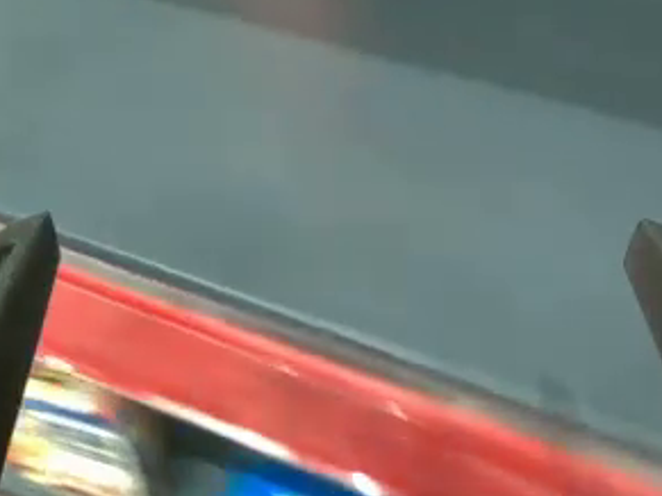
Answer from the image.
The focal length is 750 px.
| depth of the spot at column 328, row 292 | 23 cm. |
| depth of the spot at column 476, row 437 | 21 cm. |
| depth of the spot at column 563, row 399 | 21 cm. |
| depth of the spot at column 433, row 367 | 22 cm. |
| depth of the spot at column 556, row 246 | 25 cm. |
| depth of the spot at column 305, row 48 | 31 cm. |
